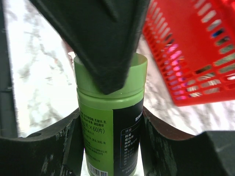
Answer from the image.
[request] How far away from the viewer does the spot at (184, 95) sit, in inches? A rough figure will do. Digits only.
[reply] 14
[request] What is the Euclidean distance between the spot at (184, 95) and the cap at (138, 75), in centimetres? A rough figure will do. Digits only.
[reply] 30
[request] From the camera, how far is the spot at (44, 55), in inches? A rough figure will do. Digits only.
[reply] 13
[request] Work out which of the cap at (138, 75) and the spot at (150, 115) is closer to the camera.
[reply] cap at (138, 75)
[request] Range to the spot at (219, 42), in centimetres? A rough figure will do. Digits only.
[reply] 24
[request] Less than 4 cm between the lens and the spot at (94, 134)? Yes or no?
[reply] No.
